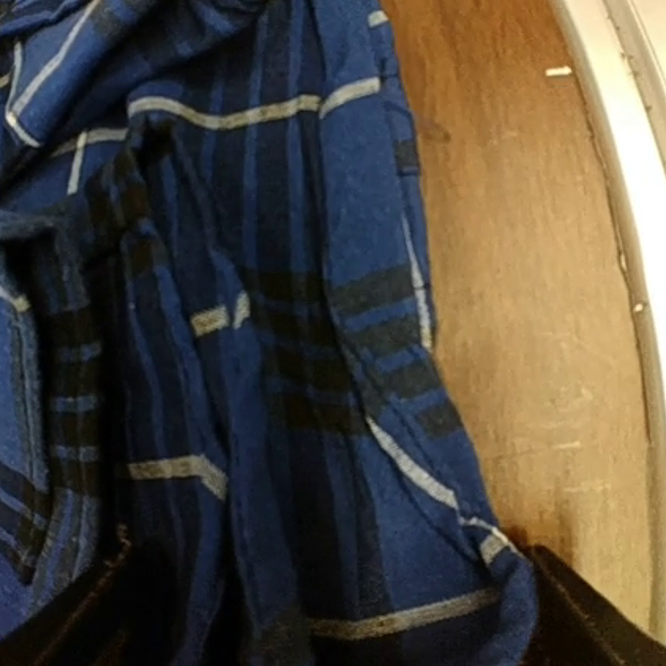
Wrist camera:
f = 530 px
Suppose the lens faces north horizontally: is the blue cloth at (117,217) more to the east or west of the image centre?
west

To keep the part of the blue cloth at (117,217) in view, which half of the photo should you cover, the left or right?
right

